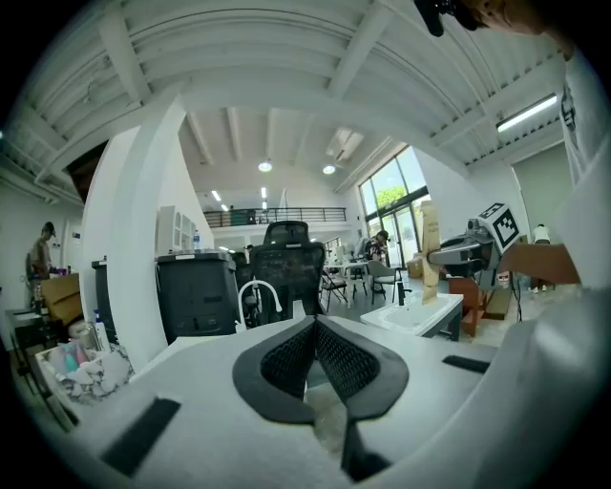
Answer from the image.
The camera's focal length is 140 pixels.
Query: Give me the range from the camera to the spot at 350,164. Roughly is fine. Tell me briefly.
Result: I'd estimate 18 feet.
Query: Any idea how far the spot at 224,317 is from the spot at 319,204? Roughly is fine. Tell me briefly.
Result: Best guess: 21 feet.
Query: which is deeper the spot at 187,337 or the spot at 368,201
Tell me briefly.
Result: The spot at 368,201 is the more distant one.
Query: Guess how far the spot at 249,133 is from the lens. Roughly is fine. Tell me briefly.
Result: Roughly 14 feet.
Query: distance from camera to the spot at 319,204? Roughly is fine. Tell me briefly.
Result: The spot at 319,204 sits about 22 feet away.
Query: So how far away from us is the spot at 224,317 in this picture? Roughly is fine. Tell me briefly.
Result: The camera is 3 feet from the spot at 224,317.
